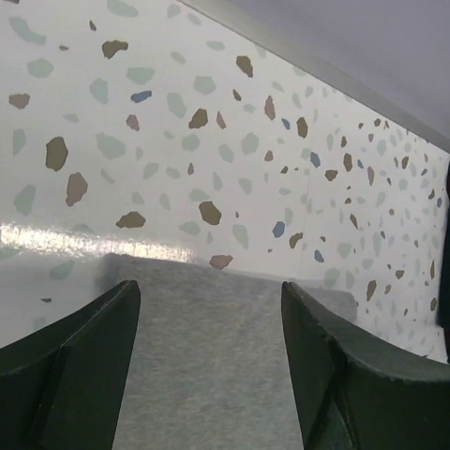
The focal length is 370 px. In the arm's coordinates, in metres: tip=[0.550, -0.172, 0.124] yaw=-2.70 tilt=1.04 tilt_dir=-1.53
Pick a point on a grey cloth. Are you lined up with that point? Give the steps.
Grey cloth: at (209, 384)
Going straight down, the gripper lands at: (120, 275)
Gap right in the image ≈ 0.070 m
Gap up in the image ≈ -0.084 m
Image right, in the arm's axes = (cos(yaw), sin(yaw)) = (cos(-2.70), sin(-2.70)) = (-0.904, -0.427)
Image up, in the arm's axes = (-sin(yaw), cos(yaw)) = (0.427, -0.904)
Move = gap right * image right + gap up * image up = 0.070 * (-0.904, -0.427) + (-0.084) * (0.427, -0.904) = (-0.099, 0.046) m
Goal = tip + move = (0.550, -0.172) + (-0.099, 0.046) = (0.451, -0.126) m
Distance to move = sqrt((-0.099)^2 + 0.046^2) = 0.109 m
Lined up (within 0.02 m)? 0.109 >= 0.02, so no
